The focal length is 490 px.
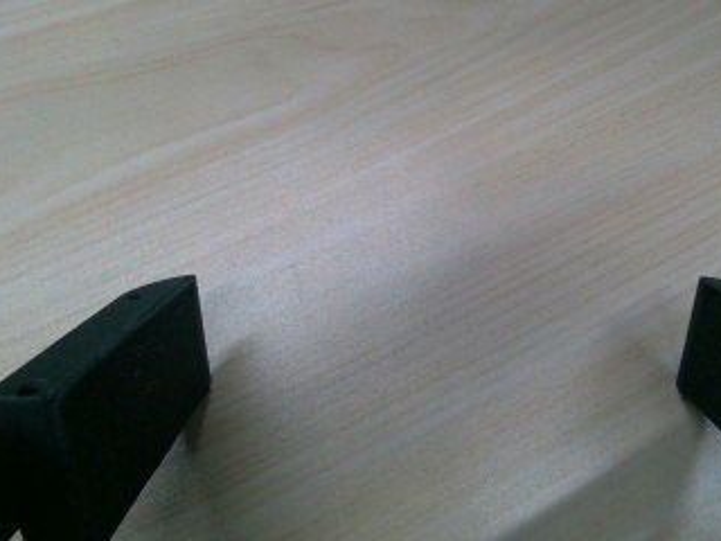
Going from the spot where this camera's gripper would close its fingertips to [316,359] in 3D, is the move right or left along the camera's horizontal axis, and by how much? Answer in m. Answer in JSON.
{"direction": "left", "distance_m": 0.028}

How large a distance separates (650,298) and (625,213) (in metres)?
0.02

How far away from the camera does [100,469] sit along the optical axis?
0.06 meters

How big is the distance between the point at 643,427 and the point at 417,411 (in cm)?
4.7

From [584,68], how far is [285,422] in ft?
0.44

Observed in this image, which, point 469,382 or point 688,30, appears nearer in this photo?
point 469,382

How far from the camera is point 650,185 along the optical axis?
0.12 meters

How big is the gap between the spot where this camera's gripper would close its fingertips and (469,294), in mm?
7

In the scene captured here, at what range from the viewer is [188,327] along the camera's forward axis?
8.5 centimetres

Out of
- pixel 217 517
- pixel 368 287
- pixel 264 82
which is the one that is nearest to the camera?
pixel 217 517

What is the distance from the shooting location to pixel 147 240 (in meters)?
0.12

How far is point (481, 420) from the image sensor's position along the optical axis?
9.9 centimetres

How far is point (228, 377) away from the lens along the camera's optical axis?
4.22 inches

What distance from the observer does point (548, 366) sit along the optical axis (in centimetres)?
10.4

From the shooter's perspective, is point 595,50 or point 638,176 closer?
point 638,176

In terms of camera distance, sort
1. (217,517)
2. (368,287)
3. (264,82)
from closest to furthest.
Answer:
(217,517) < (368,287) < (264,82)

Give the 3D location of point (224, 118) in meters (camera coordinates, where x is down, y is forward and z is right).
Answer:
(-0.044, 0.143, -0.039)

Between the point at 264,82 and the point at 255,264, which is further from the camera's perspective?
the point at 264,82

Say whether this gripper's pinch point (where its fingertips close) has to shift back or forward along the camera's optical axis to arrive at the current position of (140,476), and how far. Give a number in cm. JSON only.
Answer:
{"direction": "back", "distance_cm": 3.8}

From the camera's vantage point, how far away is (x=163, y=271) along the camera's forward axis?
0.394 ft

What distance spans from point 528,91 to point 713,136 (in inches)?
2.13

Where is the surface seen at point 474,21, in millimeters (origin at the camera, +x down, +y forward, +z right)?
(-83, 160, 38)

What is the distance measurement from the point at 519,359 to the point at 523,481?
0.03 metres

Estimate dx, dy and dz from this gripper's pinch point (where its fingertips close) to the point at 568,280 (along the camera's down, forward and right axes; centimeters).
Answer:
(-0.4, 0.2, 3.1)

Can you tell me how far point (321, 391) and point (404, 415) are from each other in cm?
1.8

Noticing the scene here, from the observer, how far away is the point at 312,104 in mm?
144

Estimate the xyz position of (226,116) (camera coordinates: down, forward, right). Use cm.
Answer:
(-4.5, 14.4, -3.8)
